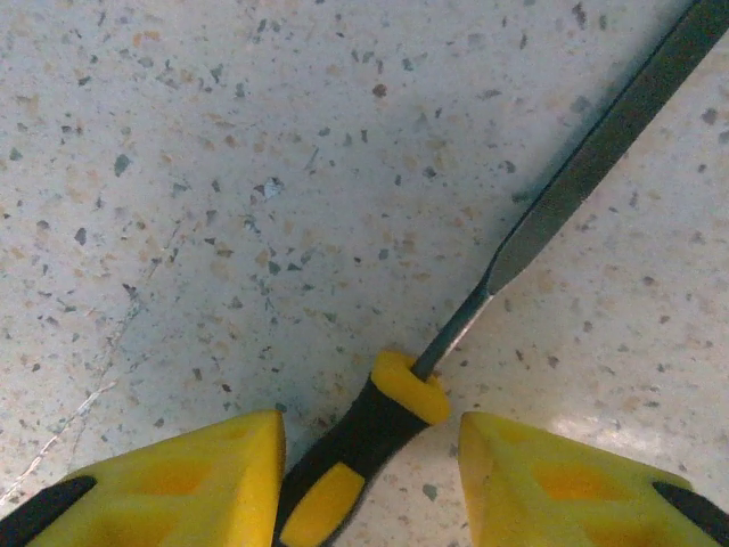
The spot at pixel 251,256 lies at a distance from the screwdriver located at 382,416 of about 4.1 centimeters.
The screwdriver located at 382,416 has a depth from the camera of 8.4 centimeters.
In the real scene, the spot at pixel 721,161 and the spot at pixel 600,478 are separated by 5.8 centimeters, point to point.
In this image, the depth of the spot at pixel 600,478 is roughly 6.5 centimeters.
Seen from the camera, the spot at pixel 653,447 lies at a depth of 9.1 centimeters.
